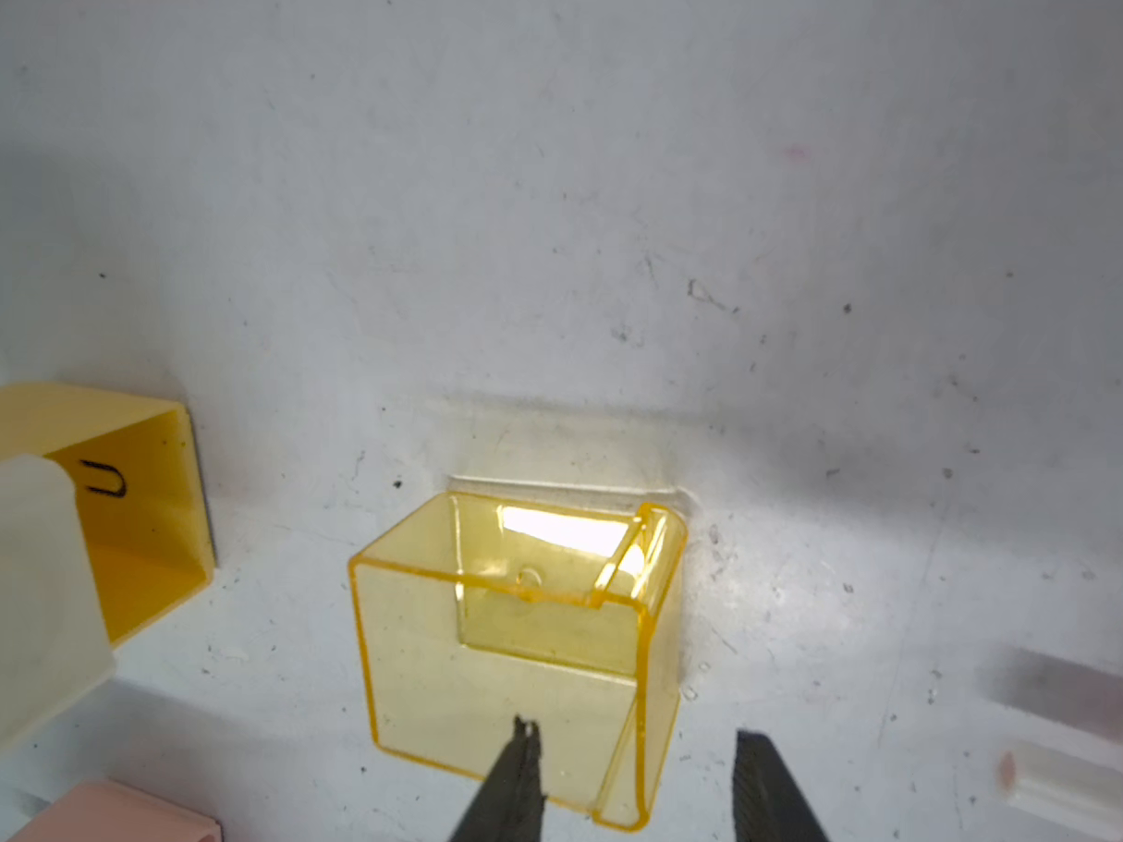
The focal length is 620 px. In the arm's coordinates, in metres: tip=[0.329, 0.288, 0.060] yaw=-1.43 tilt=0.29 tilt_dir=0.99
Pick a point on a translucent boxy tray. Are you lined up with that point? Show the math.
Translucent boxy tray: pixel (518, 649)
Going straight down, the gripper lands at: (674, 664)
Error right in the picture ~ -0.039 m
Error up in the picture ~ -0.014 m (measured parallel to the ground, though from here the point appears above the landing spot)
Picture right, in the arm's axes = (cos(yaw), sin(yaw)) = (cos(-1.43), sin(-1.43)) = (0.140, -0.990)
Picture up, in the arm's axes = (-sin(yaw), cos(yaw)) = (0.990, 0.140)
Move = error right * picture right + error up * picture up = -0.039 * (0.140, -0.990) + (-0.014) * (0.990, 0.140) = (-0.019, 0.037) m
Target = tip + move = (0.329, 0.288) + (-0.019, 0.037) = (0.310, 0.325) m
Distance to move = sqrt((-0.019)**2 + 0.037**2) = 0.042 m
Lined up (within 0.02 m)? 0.042 >= 0.02, so no
